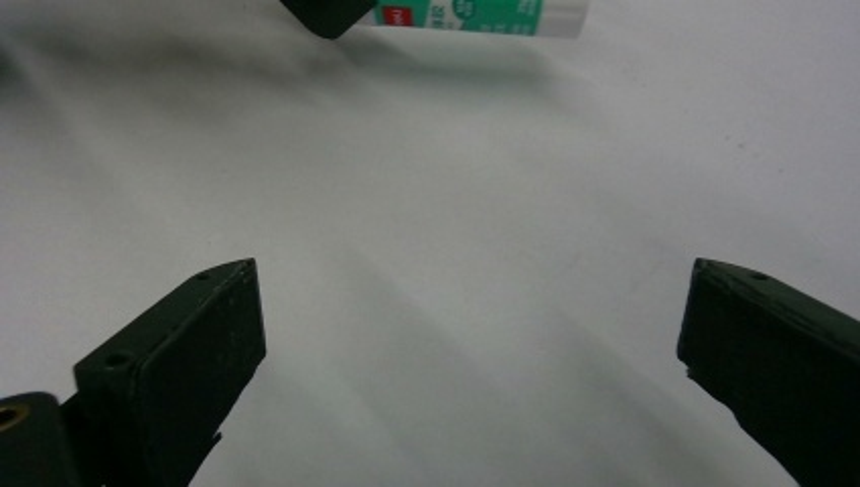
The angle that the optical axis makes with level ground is 61 deg.
